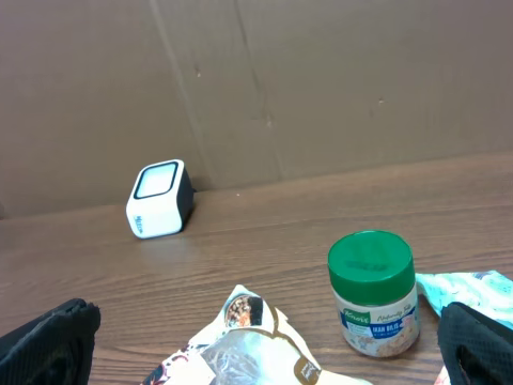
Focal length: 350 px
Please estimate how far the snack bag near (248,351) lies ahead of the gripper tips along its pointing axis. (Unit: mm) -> Around 131 mm.
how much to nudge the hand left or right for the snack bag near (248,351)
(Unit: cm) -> 2.3 cm left.
